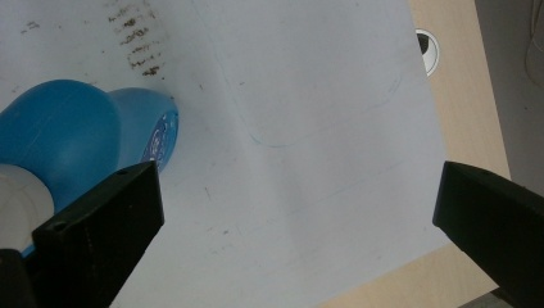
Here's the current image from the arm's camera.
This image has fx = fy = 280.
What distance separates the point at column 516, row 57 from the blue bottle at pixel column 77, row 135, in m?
about 1.265 m
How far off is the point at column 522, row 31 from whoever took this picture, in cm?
about 92.3 cm
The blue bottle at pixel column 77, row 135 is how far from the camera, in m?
about 0.114 m
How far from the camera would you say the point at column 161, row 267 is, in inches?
about 11.6 in
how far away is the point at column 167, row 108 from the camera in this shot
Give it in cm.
about 23.1 cm
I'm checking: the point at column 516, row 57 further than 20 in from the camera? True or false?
true
